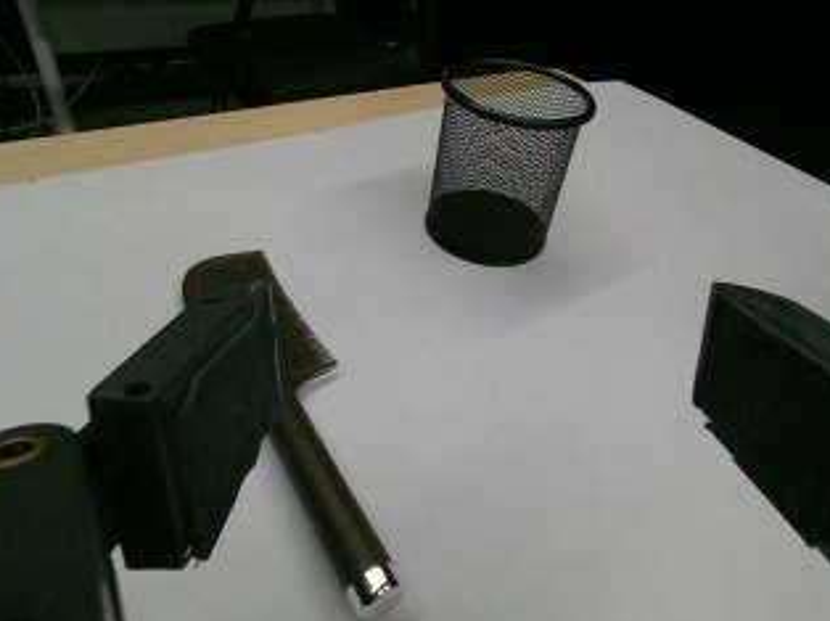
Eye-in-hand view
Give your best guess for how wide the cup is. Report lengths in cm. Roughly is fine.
8

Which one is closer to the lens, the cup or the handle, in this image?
handle

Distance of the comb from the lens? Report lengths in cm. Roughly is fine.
28

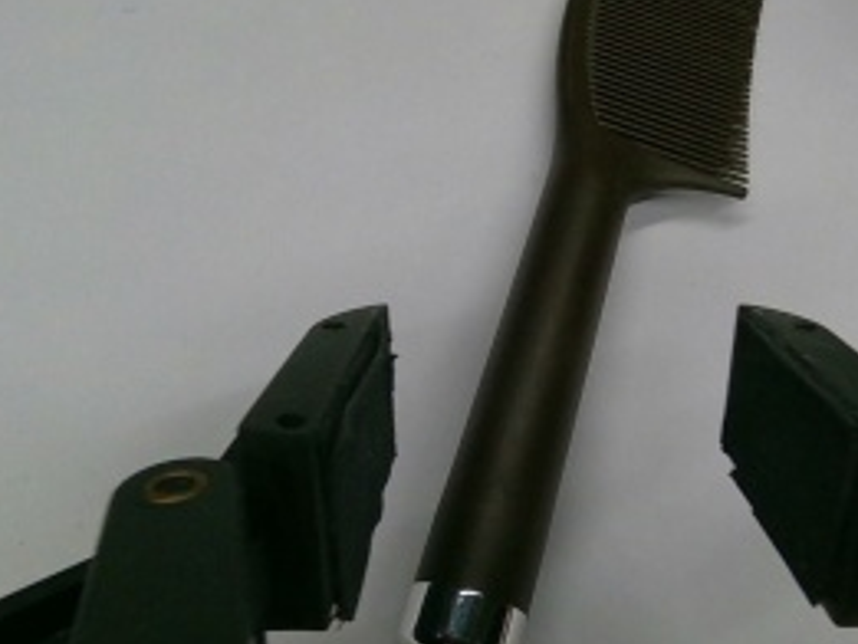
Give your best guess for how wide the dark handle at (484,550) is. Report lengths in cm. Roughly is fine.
2

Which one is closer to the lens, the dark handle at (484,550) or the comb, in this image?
dark handle

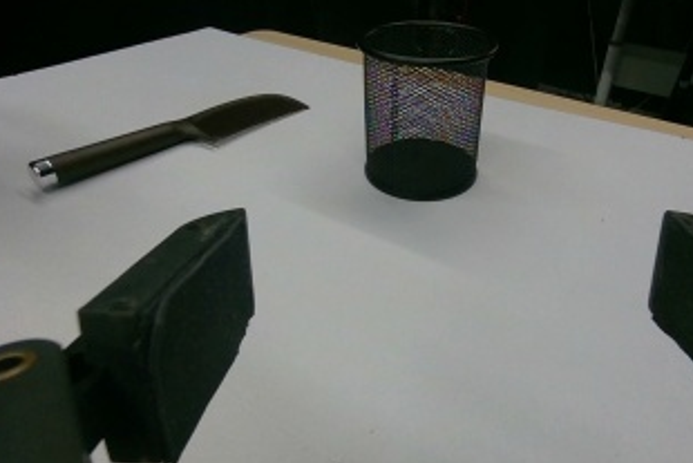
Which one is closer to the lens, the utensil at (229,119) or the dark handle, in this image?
dark handle

